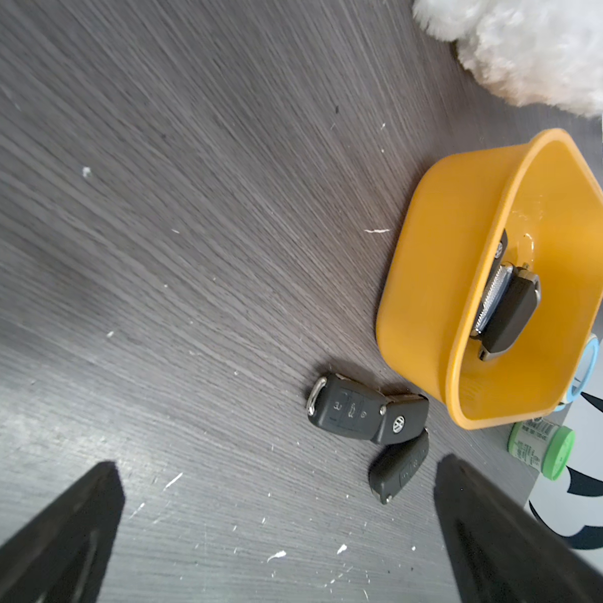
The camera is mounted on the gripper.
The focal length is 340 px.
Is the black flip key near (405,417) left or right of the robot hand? Right.
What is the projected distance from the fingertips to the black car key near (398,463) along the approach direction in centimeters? About 11.4 cm.
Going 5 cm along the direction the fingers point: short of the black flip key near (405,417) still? Yes.
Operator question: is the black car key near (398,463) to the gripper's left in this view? No.
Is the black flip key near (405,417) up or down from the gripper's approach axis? Down.
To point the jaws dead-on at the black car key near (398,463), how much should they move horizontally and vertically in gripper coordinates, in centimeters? 9.6 cm to the right / 14.1 cm down.
